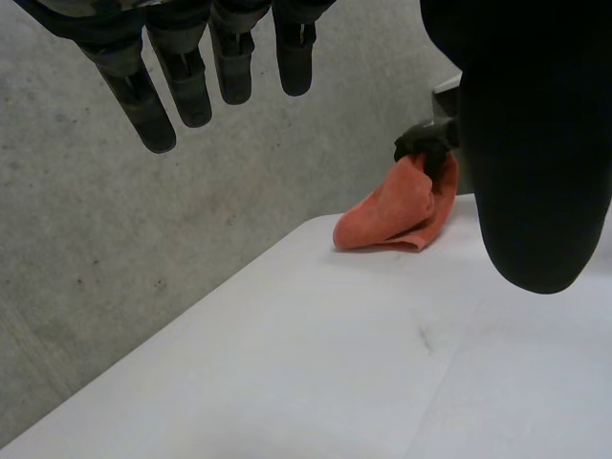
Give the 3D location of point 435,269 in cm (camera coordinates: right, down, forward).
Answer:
(17.6, 5.0, 51.3)

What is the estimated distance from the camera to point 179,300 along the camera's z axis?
0.738 metres

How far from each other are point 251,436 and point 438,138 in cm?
49.4

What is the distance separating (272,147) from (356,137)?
370mm

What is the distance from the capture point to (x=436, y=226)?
1.992 ft

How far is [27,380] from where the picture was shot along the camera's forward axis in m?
0.557

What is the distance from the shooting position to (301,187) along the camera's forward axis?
1008 millimetres

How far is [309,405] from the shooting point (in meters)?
0.368

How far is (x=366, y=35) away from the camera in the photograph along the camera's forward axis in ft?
4.188

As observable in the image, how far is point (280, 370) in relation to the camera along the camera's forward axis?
437 millimetres

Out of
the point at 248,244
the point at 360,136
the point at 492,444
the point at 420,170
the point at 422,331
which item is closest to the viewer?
the point at 492,444

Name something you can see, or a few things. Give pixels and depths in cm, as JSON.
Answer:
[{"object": "towel", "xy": [397, 215], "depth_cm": 61.5}]

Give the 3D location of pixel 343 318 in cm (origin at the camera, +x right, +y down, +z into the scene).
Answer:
(4.8, 11.2, 48.6)

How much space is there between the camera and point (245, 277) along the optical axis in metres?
0.784

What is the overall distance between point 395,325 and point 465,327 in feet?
0.255

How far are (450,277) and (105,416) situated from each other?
49.0 centimetres

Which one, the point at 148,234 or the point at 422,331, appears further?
the point at 148,234

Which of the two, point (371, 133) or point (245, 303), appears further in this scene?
point (371, 133)
